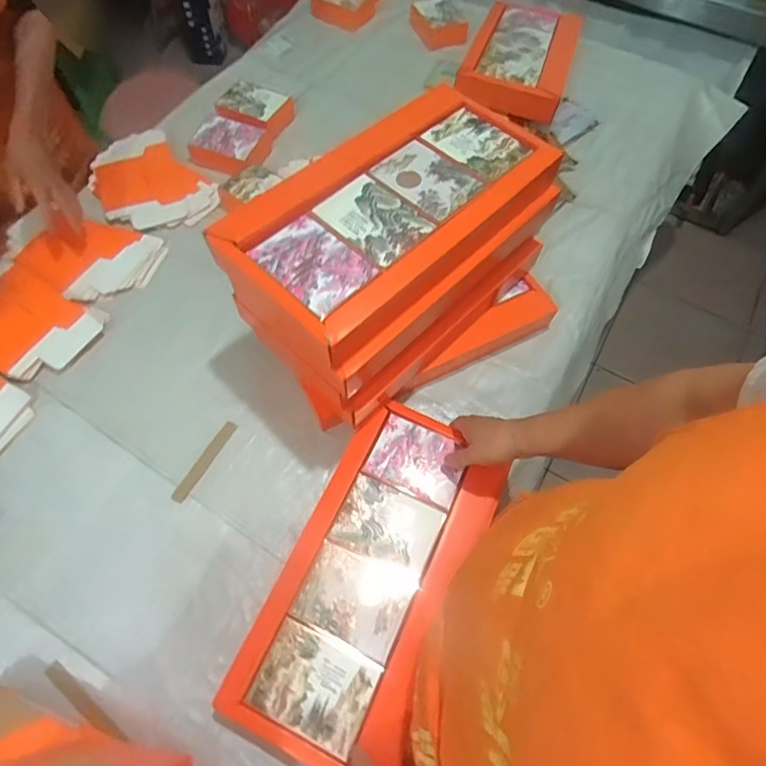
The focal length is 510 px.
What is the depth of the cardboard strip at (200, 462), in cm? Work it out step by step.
Edge pixels: (233, 423), (174, 501)
Physical span ≈ 14.3 cm
Span in the image = √((233 − 174)² + (501 − 423)²) = 98 px
Depth = focal length × physical span / span in the image = 510 × 14.3 / 98 = 74.4 cm
